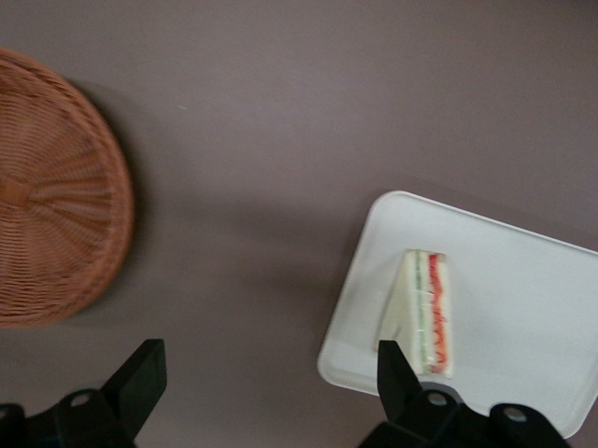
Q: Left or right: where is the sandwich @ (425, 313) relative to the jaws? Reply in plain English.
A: I'd say right.
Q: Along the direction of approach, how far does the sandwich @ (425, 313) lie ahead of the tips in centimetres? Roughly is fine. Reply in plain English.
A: The sandwich @ (425, 313) is 21 cm ahead.
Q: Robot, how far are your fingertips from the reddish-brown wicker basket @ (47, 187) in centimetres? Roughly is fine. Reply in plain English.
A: 38 cm away.
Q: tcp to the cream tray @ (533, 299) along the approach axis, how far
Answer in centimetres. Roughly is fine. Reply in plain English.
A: It's 28 cm.
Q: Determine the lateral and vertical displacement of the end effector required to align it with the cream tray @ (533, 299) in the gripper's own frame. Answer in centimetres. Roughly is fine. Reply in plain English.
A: Go 31 cm right and 8 cm down.
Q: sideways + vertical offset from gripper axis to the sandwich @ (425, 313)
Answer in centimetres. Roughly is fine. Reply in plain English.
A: It's 14 cm right and 7 cm down in the gripper's frame.
